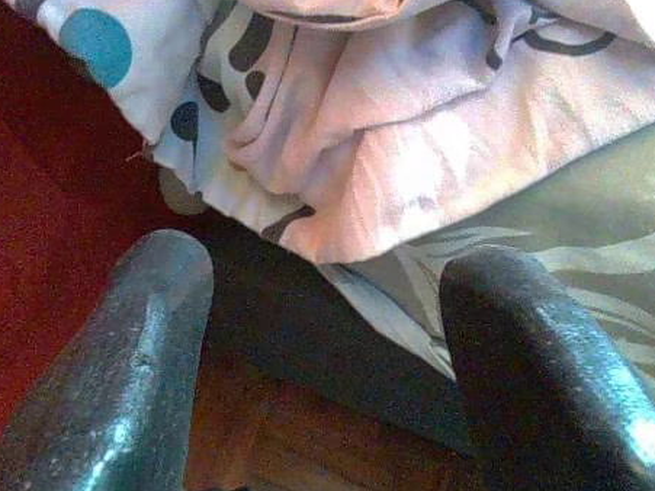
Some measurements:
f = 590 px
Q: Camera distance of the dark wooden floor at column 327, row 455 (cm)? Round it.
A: 54
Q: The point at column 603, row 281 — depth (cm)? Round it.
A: 26
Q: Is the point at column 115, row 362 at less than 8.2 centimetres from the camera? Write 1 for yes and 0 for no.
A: 1
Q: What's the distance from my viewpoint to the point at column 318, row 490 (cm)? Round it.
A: 53
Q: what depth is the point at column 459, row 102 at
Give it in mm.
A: 205
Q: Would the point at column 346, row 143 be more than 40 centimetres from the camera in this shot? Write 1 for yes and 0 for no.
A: 0
